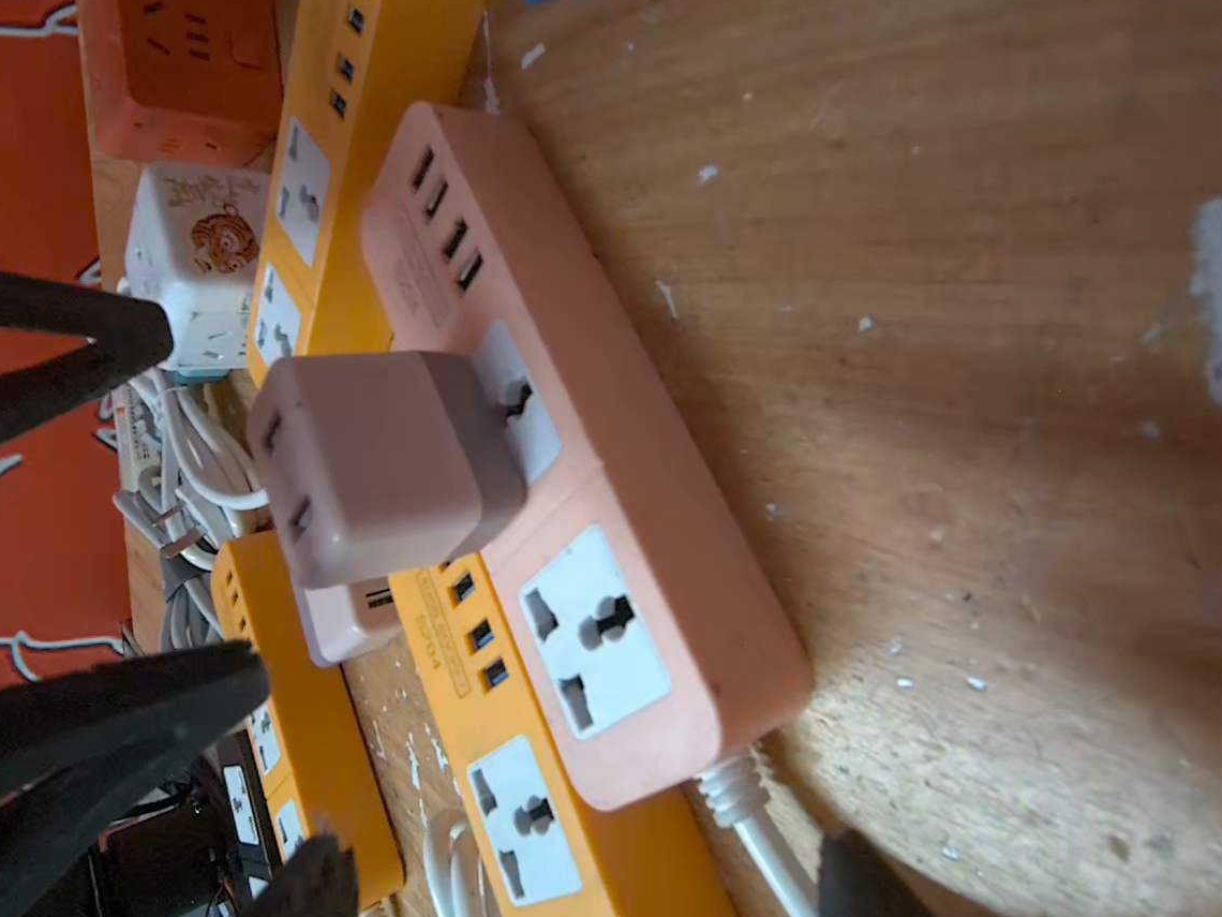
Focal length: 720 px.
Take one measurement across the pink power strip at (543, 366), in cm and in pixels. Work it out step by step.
Real size ≈ 14.9 cm
Edges: (437, 108), (709, 767)
Apparent size = sqrt((709 - 437)^2 + (767 - 108)^2) = 713 px
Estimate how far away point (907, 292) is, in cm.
12.5
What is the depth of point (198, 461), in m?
0.357
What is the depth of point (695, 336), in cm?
16.0
